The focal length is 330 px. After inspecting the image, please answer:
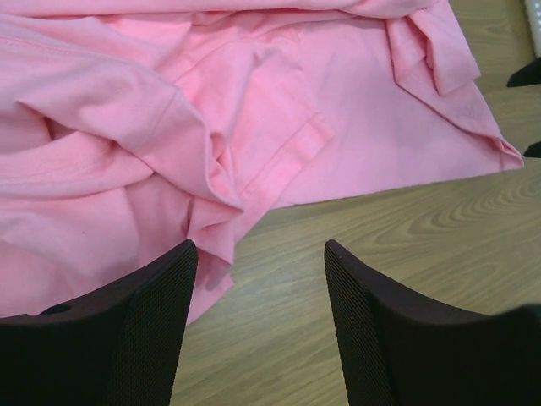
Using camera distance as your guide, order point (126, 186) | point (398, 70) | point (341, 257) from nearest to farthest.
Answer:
point (341, 257), point (126, 186), point (398, 70)

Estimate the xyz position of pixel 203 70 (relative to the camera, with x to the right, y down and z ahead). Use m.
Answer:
(-0.048, -0.094, 0.226)

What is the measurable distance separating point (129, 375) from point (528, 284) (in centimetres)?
50.3

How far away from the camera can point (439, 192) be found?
0.349 meters

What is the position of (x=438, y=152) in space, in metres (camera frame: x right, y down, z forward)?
(0.176, -0.059, 0.350)

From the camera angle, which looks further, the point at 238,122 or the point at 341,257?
the point at 238,122

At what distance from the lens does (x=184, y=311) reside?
0.131m

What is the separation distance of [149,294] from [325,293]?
20.1 centimetres

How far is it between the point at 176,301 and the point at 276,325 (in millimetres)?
146

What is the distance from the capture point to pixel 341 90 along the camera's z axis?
0.293 meters

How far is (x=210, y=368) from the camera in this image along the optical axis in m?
0.225

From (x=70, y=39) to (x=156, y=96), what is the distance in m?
0.076

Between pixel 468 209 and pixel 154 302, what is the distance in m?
0.376

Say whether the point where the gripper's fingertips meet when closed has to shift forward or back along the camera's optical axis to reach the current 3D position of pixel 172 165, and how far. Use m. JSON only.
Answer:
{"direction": "forward", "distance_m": 0.048}

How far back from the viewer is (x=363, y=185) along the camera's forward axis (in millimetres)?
299

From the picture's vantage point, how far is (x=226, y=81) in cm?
23.0

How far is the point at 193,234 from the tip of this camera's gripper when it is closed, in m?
0.073

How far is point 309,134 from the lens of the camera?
272 millimetres

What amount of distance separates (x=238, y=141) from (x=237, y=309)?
12.2cm

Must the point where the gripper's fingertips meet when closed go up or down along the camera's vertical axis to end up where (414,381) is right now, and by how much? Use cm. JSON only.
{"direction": "down", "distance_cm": 1.7}

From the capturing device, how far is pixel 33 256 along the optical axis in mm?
181

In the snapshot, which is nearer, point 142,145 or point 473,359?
point 473,359

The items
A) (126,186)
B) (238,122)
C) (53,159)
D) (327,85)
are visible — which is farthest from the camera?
(327,85)

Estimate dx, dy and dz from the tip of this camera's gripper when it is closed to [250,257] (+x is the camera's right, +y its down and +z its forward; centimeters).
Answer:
(-1.1, 2.0, 9.5)

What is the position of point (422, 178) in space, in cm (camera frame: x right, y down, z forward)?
(15.2, -2.9, 33.6)

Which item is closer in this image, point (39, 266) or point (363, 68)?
point (39, 266)

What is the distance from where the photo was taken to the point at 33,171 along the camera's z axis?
0.558 feet
